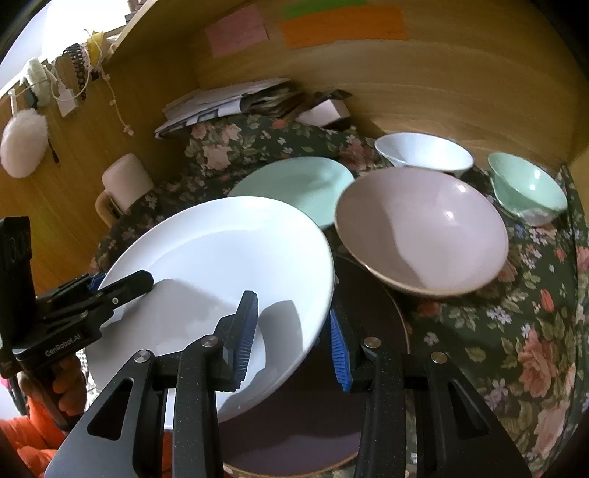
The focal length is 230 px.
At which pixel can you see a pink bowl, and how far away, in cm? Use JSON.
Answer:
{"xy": [423, 228], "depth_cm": 20.7}

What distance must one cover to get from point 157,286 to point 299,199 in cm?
20.8

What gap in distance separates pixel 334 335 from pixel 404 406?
4.9 centimetres

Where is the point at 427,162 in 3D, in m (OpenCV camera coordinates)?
(0.215, -0.125, 0.290)

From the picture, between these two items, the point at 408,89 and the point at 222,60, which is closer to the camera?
the point at 408,89

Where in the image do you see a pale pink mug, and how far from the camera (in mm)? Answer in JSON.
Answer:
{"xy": [124, 180], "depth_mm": 304}

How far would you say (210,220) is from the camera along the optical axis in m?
0.19

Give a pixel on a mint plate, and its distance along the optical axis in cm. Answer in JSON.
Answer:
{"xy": [294, 187], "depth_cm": 32.6}

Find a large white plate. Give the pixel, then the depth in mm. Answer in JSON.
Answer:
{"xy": [220, 265], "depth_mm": 165}

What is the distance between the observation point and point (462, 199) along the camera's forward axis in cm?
17.9

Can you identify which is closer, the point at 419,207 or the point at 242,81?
the point at 419,207

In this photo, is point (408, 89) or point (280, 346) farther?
point (408, 89)

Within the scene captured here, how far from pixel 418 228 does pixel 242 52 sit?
44.9 centimetres

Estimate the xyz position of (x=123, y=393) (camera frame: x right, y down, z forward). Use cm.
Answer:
(-5.4, 4.9, 4.7)

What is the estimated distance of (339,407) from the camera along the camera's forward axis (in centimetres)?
12.5

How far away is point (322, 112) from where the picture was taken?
0.30m

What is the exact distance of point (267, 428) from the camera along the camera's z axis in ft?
0.41

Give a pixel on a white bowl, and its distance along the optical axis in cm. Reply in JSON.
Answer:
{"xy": [423, 152], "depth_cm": 29.4}

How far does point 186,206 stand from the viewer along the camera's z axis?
385 millimetres

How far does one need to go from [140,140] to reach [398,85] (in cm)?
48.8

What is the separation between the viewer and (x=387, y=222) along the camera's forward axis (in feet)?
0.72

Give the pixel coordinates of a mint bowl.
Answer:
[526, 191]

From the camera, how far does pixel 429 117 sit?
0.27m
